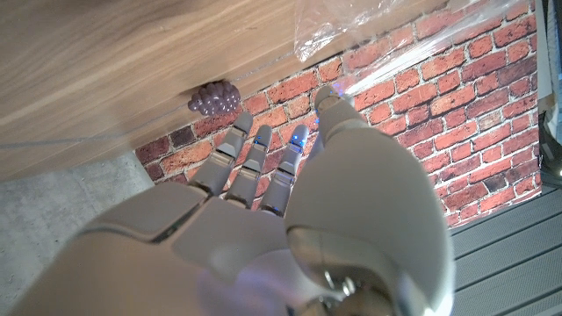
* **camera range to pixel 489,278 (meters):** 1.305
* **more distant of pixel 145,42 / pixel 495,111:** pixel 495,111
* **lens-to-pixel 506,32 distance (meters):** 0.737
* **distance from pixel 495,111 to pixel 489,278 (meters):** 1.155
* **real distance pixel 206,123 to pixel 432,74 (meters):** 0.873
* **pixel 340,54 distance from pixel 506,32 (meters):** 0.641
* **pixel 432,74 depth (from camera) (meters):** 0.748
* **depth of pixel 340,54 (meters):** 0.706
